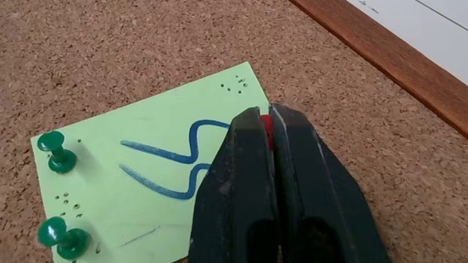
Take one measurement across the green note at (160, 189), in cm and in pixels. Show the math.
Physical size ≈ 5.1 cm
Opposite edges: (130, 104), (184, 257)
Size in pixels = √((184 − 130)² + (257 − 104)²) = 162 px
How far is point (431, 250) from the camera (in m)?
0.093
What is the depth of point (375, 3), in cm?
16.7
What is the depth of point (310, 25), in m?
0.139
